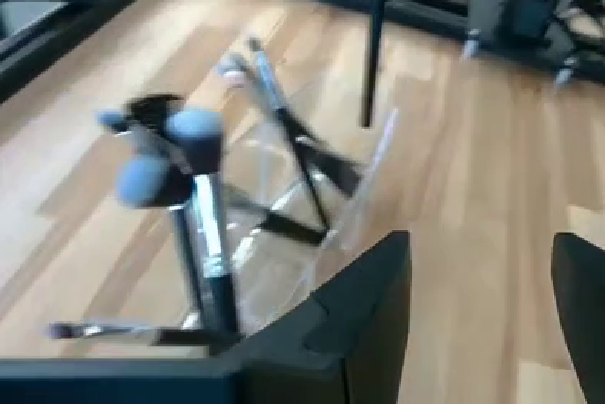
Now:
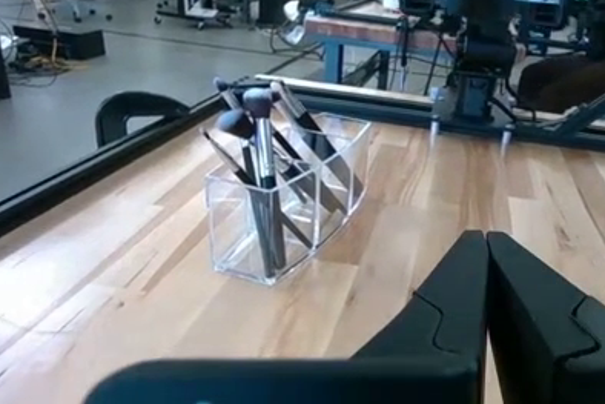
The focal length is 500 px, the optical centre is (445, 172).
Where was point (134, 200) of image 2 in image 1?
[5, 202]
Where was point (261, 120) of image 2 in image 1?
[205, 177]
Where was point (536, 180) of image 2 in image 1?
[602, 168]
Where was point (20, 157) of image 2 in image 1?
out of view
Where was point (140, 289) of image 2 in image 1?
out of view
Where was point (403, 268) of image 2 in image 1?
[429, 380]
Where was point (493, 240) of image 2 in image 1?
on the gripper
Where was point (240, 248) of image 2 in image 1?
hidden
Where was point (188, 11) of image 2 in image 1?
out of view
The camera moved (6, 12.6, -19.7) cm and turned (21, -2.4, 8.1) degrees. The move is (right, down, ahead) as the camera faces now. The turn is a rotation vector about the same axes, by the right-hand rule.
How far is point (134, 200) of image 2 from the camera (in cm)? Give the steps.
Match in image 1: (5, 202)
Lens distortion: too large to triangulate
Depth by eye ~ 45.8 cm
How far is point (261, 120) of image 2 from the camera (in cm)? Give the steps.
Match in image 1: (205, 177)
Lens distortion: small
Corrected for the turn = (205, 177) rotated by (-21, 2.4, -8.1) degrees = (228, 403)
Disparity in y = 403 - 120 = 283 px
Pixels from centre = 403 - 172 = 231 px
Depth = (focal length * move down - pixels from centre * move ahead) / disparity = (500 * 12.6 - 231 * (-19.7)) / 283 = (6300 - (-4550.7)) / 283 = 10850.7 / 283 = 38.3 cm
